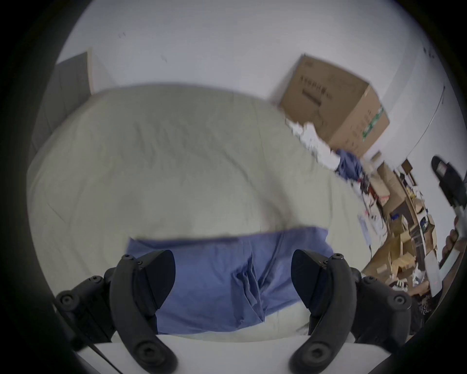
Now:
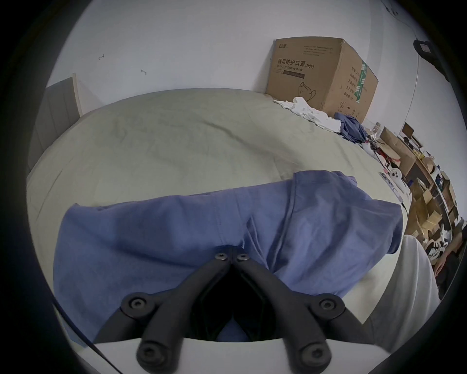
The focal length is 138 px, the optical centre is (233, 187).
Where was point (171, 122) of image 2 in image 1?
[195, 147]
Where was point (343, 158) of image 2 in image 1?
[328, 203]
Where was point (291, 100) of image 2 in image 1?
[302, 124]
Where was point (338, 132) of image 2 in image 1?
[334, 170]
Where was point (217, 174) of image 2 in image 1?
[234, 219]
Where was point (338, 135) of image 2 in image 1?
[334, 172]
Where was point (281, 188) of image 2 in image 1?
[273, 239]
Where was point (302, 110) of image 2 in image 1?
[309, 140]
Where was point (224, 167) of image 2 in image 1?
[239, 213]
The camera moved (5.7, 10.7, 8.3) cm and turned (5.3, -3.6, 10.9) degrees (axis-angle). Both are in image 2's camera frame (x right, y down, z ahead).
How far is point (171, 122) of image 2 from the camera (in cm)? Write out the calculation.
Same point in image 1: (195, 147)
Lens distortion: too large to triangulate
Depth by eye ~ 30.0 cm
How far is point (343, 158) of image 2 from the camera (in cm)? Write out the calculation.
Same point in image 1: (328, 203)
Lens distortion: too large to triangulate
Depth by eye ~ 30.2 cm
